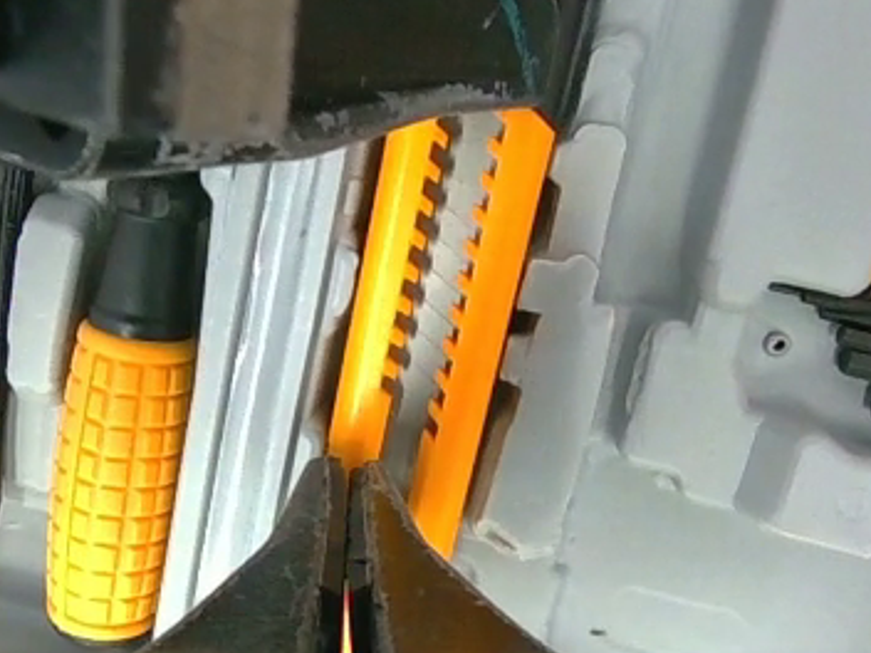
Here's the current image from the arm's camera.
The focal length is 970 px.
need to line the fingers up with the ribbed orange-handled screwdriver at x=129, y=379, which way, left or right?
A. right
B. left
B.
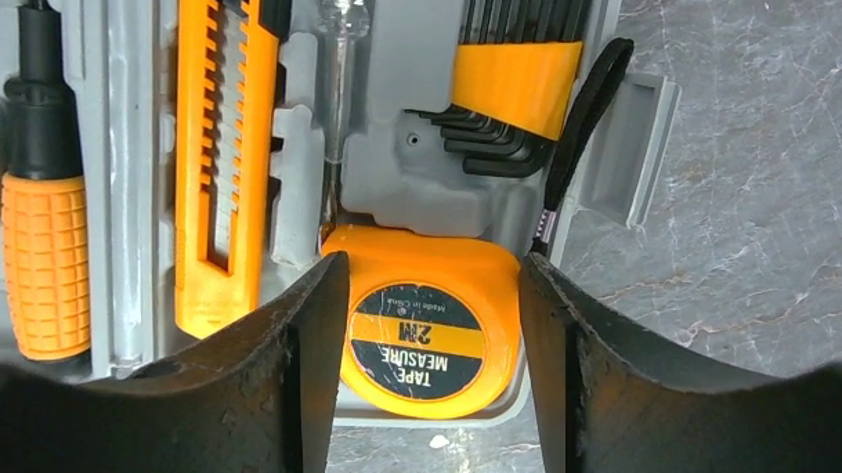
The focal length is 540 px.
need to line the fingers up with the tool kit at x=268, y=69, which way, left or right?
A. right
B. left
B.
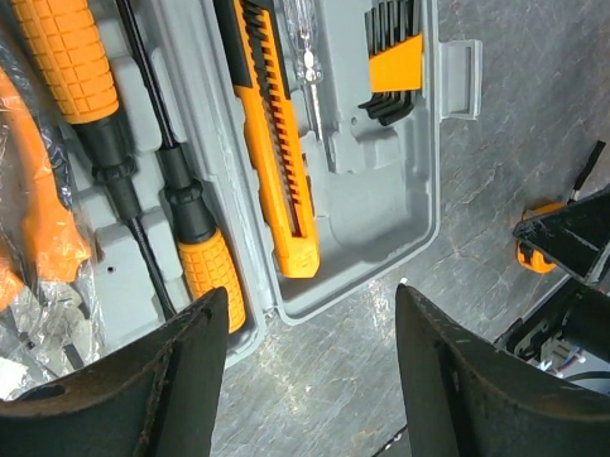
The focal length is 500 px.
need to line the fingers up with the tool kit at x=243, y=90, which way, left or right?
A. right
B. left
B.
